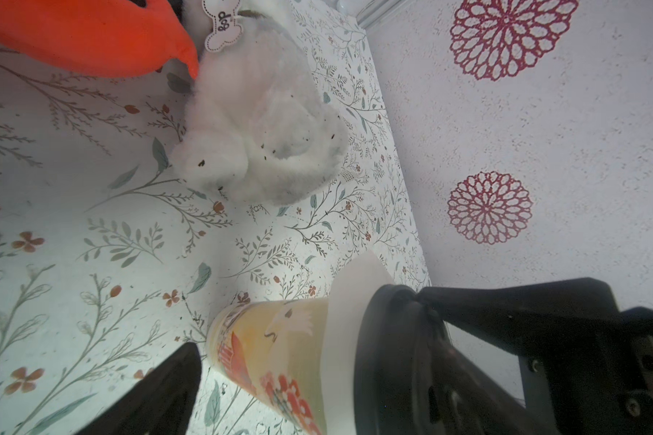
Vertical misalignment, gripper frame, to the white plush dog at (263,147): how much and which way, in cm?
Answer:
up: 5.1 cm
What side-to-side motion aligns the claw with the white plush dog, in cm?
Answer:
left: 4.2 cm
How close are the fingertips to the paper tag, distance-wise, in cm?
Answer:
approximately 22.7 cm
